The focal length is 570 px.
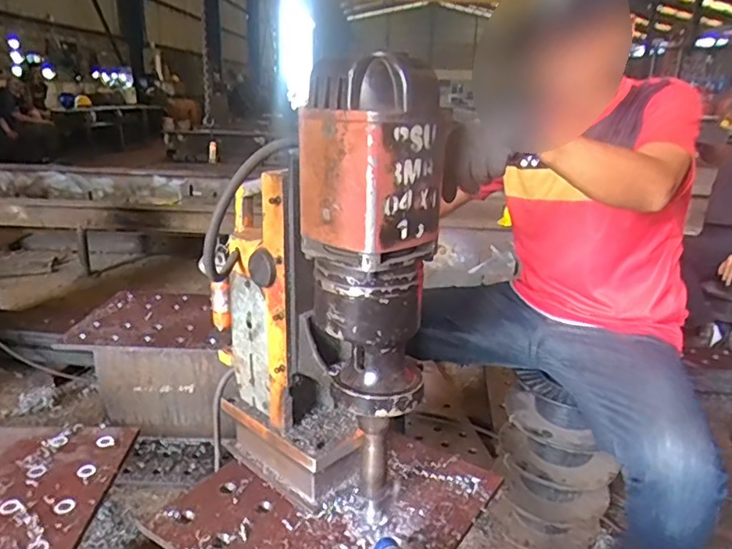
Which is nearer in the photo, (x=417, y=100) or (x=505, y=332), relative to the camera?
(x=417, y=100)

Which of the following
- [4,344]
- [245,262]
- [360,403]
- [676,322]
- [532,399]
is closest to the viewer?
[360,403]

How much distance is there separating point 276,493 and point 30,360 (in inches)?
62.99

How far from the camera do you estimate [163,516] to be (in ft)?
2.71

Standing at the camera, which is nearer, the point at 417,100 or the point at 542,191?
the point at 417,100

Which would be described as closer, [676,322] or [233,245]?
[233,245]

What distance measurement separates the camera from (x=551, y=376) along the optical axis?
3.819 ft

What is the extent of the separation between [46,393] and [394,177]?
1778 millimetres

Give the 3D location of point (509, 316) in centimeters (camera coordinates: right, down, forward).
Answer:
(30.3, 8.8, 120.2)

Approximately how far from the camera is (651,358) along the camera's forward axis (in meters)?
0.95

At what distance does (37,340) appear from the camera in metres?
2.15

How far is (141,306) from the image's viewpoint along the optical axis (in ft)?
5.45

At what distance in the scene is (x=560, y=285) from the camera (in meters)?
1.17

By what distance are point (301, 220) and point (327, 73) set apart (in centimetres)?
17.8

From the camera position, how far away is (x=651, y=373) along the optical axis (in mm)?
910

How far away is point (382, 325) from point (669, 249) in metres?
0.70

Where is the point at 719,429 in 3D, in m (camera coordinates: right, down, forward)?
(1.103, 0.484, 1.778)

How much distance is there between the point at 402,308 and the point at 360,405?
0.428 feet

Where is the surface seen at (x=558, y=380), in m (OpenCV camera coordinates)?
(0.386, 0.212, 1.142)

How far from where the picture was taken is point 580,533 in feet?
4.37

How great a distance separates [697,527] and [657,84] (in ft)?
2.48

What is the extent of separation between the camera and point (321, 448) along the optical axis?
79.5cm

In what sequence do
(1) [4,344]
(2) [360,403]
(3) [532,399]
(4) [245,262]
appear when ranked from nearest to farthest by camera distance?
1. (2) [360,403]
2. (4) [245,262]
3. (3) [532,399]
4. (1) [4,344]
